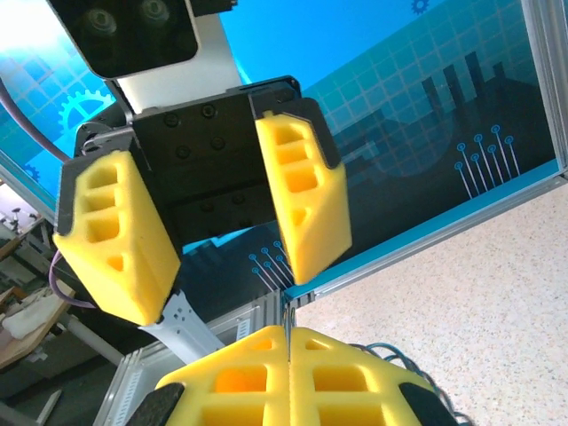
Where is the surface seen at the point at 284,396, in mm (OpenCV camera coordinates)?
(0, 31, 60)

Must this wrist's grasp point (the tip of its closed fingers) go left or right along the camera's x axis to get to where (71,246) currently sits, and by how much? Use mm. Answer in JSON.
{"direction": "left", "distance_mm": 68}

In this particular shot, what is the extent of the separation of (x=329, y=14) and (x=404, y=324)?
22.56 inches

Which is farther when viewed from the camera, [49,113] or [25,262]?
[25,262]

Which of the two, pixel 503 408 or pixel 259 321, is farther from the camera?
pixel 259 321

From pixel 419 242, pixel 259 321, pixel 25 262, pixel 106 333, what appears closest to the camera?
pixel 419 242

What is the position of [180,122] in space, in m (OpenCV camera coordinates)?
(-0.045, -0.041, 0.149)

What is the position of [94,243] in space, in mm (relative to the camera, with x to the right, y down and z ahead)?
(-59, 8, 107)

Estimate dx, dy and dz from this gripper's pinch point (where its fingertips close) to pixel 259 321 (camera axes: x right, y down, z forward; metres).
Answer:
(-0.066, 0.228, 0.774)

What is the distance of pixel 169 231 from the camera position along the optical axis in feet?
0.51

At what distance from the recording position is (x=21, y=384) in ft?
9.17

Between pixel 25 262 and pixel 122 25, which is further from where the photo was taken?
pixel 25 262

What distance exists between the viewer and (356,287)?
77.7 centimetres

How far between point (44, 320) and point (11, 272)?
131.67 inches

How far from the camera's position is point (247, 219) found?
181 mm

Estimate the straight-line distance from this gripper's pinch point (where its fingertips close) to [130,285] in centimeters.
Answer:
4.8

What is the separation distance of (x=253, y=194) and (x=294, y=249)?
3.04 inches

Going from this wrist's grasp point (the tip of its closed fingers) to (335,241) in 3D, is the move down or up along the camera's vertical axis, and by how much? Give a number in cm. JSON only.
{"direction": "up", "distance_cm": 2.6}

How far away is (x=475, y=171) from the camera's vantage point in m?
0.77

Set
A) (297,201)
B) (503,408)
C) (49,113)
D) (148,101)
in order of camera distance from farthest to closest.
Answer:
1. (49,113)
2. (503,408)
3. (148,101)
4. (297,201)

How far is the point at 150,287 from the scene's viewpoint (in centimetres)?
10.8

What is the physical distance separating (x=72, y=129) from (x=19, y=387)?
315.8 centimetres

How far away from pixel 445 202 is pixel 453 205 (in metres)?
0.02

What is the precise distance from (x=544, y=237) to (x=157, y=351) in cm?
98.6

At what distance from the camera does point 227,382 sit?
72 millimetres

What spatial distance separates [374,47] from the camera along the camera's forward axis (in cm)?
63.5

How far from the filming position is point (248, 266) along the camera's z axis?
887 mm
